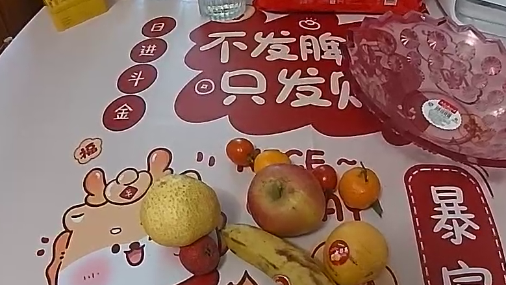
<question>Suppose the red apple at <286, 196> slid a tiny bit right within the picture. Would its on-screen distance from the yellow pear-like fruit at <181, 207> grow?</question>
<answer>yes</answer>
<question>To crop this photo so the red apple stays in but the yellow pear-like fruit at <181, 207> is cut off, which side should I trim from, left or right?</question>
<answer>left</answer>
